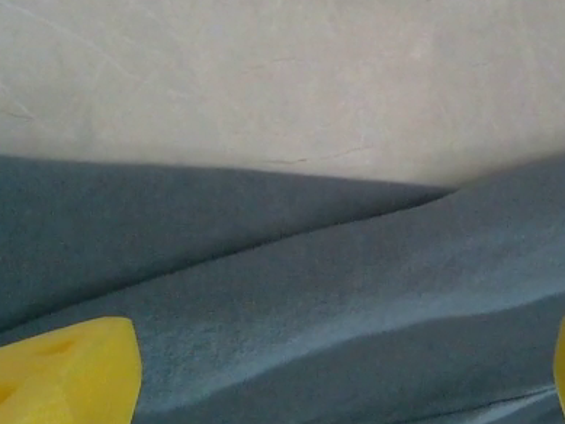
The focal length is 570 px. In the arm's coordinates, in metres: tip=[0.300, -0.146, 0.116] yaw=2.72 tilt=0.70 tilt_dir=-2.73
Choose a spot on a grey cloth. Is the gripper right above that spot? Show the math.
Grey cloth: at (395, 318)
Where the gripper would land: (202, 262)
Offset right in the picture ~ 0.066 m
Offset up in the picture ~ -0.024 m
Picture right, in the arm's axes = (cos(yaw), sin(yaw)) = (cos(2.72), sin(2.72)) = (-0.912, 0.409)
Picture up, in the arm's axes = (-sin(yaw), cos(yaw)) = (-0.409, -0.912)
Move = offset right * picture right + offset up * picture up = 0.066 * (-0.912, 0.409) + (-0.024) * (-0.409, -0.912) = (-0.050, 0.049) m
New position = tip + move = (0.300, -0.146) + (-0.050, 0.049) = (0.250, -0.097) m
Length of the move = sqrt((-0.050)**2 + 0.049**2) = 0.070 m
Lined up (within 0.02 m)? 0.070 >= 0.02, so no
